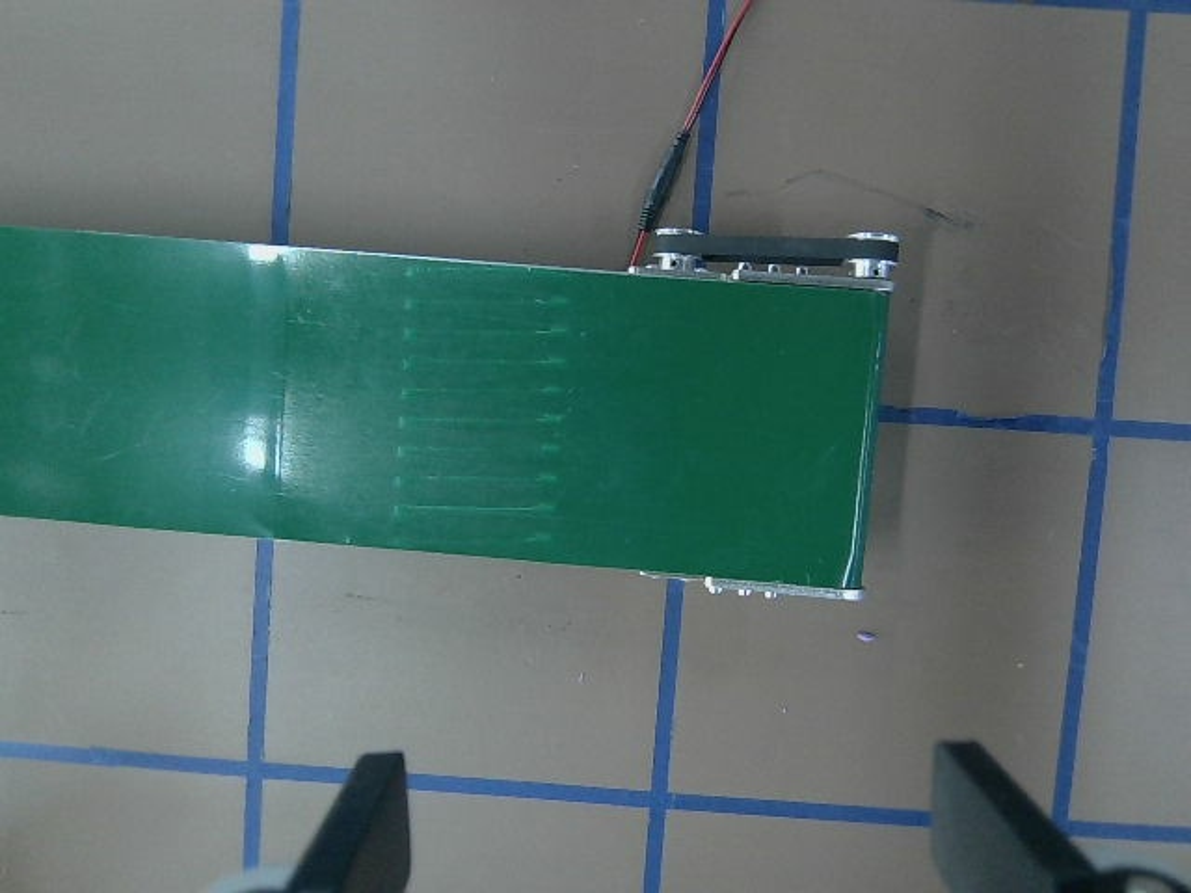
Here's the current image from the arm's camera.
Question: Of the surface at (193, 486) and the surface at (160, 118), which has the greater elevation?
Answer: surface at (193, 486)

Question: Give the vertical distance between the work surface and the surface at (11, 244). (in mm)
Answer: 71

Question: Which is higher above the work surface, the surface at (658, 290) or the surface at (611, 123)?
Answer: surface at (658, 290)

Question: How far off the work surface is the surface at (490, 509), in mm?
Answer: 72

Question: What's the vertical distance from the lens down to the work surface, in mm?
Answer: 504

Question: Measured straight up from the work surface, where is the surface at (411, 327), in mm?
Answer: 70

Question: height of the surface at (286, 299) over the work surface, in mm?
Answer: 70

